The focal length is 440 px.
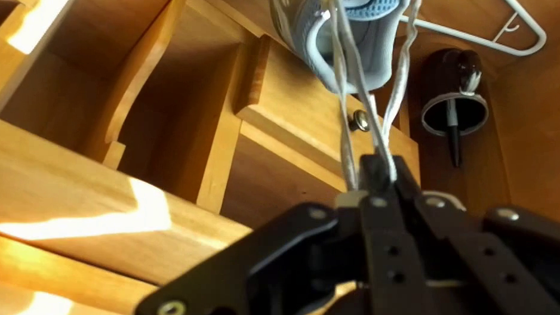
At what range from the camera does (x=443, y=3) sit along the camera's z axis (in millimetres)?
484

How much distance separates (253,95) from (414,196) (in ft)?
0.72

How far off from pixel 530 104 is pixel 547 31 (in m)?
0.09

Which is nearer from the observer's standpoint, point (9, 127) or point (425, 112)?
point (9, 127)

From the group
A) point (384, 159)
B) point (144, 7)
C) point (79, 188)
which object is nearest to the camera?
point (384, 159)

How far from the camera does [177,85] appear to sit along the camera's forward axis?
1.344 feet

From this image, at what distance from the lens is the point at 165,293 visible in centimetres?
9.2

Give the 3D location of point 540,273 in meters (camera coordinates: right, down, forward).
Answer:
(0.065, 0.029, 0.108)

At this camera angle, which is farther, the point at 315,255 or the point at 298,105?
the point at 298,105

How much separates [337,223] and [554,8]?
486 mm

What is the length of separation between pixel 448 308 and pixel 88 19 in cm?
36.9

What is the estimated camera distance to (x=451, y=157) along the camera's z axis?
0.51 meters

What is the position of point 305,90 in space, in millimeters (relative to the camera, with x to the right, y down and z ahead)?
(22, -58, 377)

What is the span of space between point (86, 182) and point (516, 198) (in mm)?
423

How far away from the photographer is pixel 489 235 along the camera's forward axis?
0.335 ft

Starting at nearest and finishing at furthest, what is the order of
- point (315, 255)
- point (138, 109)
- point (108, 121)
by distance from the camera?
1. point (315, 255)
2. point (108, 121)
3. point (138, 109)

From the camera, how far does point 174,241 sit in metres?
0.20

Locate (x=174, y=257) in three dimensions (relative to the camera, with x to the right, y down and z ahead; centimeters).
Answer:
(-4.8, 4.6, 20.5)

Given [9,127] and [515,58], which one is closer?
[9,127]

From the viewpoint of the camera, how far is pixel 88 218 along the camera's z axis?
183 mm

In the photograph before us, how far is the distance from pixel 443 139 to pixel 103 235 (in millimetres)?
450

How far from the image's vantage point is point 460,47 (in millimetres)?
512

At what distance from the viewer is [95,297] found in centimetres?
18.7
